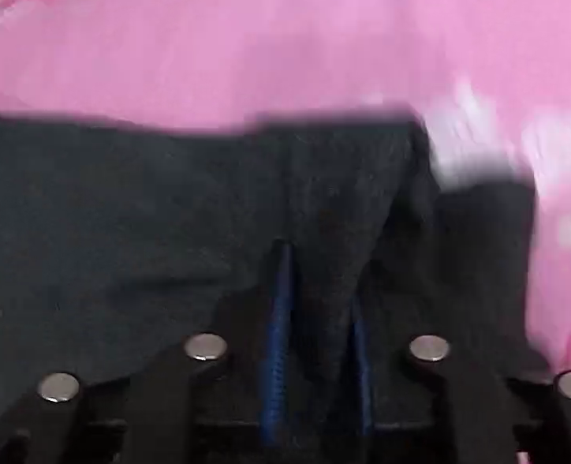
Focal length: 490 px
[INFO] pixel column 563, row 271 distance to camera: 5.3 inches
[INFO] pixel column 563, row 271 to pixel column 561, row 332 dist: 0.8 inches
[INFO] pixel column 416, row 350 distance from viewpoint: 3.2 inches
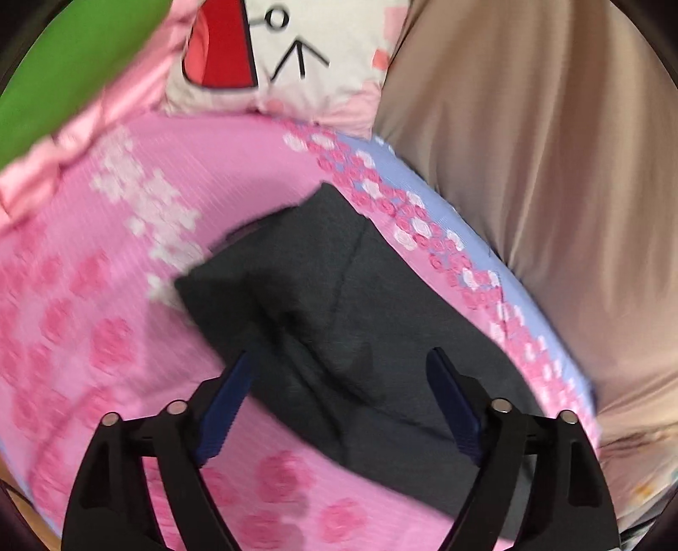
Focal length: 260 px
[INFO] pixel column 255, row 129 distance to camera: 11.6 inches
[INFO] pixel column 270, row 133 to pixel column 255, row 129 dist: 0.9 inches
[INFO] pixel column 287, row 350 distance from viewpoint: 6.8 inches
